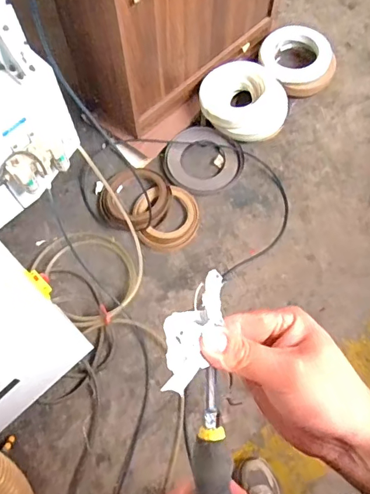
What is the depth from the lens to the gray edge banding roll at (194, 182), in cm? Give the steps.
Opposite edges: (162, 160), (243, 160)
Physical size parallel to the image plane ≈ 32.4 cm
Size in the image = 243 - 162 = 81 px
Focal length ≈ 450 px
Distance from the camera = focal length * physical size / size in the image = 450 * 32.4 / 81 = 180.0 cm
